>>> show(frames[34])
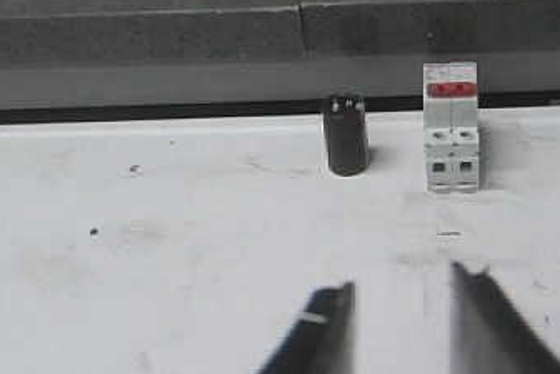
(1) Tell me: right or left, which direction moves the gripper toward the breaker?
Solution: Right
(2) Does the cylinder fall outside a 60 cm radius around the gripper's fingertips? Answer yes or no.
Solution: No
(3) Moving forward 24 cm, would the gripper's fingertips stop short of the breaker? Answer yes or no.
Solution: Yes
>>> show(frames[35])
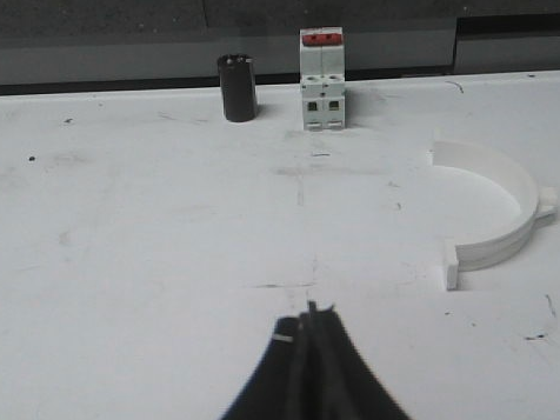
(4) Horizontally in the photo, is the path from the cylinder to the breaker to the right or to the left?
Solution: Right
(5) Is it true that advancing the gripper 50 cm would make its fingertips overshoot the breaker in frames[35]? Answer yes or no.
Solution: Yes
